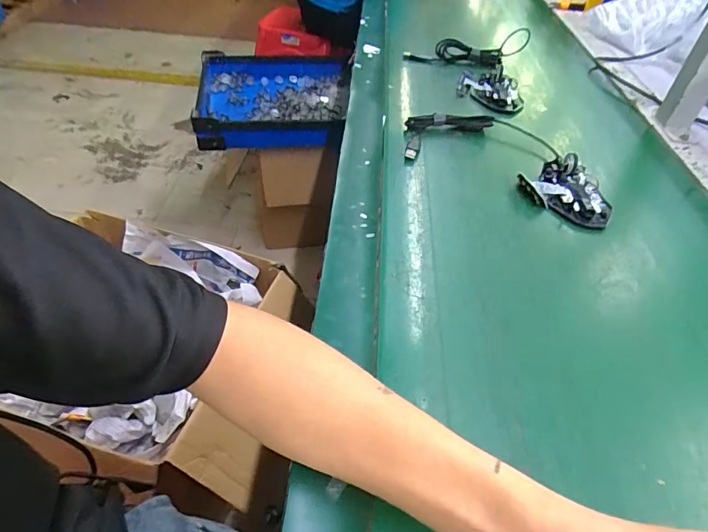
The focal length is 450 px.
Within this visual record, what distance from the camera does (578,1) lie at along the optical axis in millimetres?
1054

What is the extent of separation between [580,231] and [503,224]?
8.4cm

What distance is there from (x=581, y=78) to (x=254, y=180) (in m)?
1.198

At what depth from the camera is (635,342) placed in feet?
1.416

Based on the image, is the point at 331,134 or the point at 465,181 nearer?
the point at 465,181

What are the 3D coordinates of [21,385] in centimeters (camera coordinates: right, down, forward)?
(-18.6, 6.7, 25.1)

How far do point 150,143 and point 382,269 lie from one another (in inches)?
66.38

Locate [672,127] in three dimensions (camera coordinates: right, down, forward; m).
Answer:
(0.453, -0.196, 0.640)

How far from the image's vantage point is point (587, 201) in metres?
0.489

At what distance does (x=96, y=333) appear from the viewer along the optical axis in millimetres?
233

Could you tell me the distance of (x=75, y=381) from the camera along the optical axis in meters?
0.251

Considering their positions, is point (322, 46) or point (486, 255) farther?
point (322, 46)

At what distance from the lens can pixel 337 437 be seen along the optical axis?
0.249 meters

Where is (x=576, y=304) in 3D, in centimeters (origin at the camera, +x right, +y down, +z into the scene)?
(20.5, 3.5, 41.4)

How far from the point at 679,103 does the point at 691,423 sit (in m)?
0.443

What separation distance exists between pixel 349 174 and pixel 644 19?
2.457 ft

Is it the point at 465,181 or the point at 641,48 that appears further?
the point at 641,48

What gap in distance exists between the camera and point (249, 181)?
1733mm

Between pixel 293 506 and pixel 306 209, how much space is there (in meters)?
1.103

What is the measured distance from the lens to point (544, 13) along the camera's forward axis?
3.511 ft

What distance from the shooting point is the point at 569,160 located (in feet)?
1.727

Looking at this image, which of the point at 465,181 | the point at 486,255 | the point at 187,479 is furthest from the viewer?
the point at 187,479

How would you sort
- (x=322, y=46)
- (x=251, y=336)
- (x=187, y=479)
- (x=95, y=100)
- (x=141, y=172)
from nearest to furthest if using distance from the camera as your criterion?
(x=251, y=336) < (x=187, y=479) < (x=322, y=46) < (x=141, y=172) < (x=95, y=100)
